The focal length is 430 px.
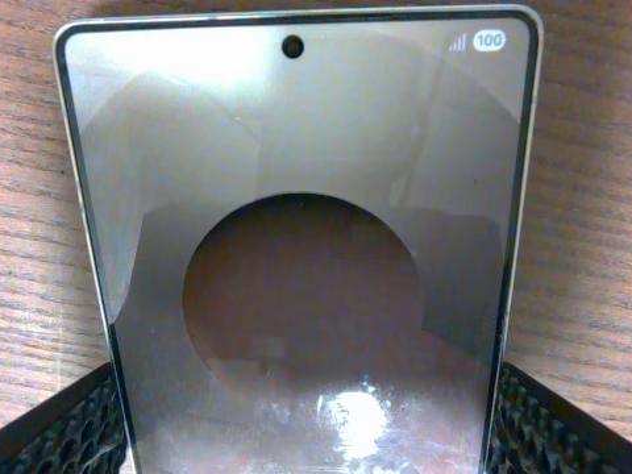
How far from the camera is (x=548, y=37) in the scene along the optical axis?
0.251 ft

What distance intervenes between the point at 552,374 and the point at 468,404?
22 millimetres

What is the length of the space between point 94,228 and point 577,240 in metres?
0.10

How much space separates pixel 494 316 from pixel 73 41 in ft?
0.31

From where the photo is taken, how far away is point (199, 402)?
9.2 cm

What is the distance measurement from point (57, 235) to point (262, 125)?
0.159 ft

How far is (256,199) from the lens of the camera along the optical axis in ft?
0.26

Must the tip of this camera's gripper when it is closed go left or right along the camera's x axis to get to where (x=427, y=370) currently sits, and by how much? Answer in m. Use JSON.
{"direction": "right", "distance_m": 0.026}

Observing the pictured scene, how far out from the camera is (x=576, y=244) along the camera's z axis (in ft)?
0.29

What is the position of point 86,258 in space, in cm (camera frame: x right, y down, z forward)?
(-4.8, 0.5, 8.7)

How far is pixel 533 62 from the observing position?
7.4 centimetres

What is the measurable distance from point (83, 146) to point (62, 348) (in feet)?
0.15

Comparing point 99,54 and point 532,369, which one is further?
point 532,369

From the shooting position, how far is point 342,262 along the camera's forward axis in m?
0.08

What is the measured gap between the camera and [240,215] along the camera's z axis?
81 millimetres

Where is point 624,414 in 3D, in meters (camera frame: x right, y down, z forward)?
(0.072, 0.042, 0.100)

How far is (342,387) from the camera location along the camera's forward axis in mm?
90

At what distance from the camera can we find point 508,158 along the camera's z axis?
0.08m

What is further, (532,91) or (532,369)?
(532,369)

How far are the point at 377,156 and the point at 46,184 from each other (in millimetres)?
65

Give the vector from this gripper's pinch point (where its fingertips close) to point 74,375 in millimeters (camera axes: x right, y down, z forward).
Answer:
(-52, -2, 0)

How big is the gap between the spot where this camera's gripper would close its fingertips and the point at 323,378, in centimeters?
0.8

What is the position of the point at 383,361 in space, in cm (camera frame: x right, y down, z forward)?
(1.4, 2.6, 8.9)
